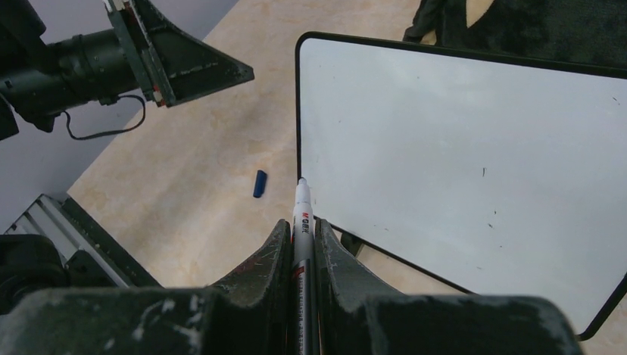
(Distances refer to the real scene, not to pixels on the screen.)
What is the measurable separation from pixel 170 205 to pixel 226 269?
0.163 metres

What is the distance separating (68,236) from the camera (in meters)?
0.561

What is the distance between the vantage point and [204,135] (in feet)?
1.884

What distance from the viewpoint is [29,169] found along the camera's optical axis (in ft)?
2.015

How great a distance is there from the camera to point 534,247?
9.77 inches

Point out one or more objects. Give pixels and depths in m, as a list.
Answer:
- marker [302, 218]: 0.139 m

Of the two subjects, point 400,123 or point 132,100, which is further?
point 132,100

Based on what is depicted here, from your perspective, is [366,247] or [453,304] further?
[366,247]

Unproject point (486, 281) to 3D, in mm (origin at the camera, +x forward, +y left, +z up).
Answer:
(286, -153, -92)

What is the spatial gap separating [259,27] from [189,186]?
0.374 m

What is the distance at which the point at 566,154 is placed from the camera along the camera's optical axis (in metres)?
0.211

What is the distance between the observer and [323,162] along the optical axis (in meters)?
0.354

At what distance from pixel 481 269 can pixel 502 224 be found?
0.053 metres

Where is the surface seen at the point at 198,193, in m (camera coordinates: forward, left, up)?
(0.513, 0.181, -0.025)

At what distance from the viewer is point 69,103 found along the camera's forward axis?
29.7cm

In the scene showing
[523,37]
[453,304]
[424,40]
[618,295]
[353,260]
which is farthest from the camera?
[424,40]

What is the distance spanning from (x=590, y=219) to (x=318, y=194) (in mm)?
244

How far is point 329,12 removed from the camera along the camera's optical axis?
0.632 m
